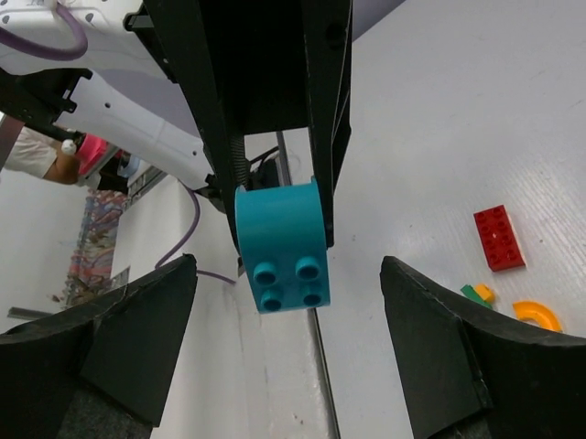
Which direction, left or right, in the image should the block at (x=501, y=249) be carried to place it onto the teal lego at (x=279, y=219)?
Left

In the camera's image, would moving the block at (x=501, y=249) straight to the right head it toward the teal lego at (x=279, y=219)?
No

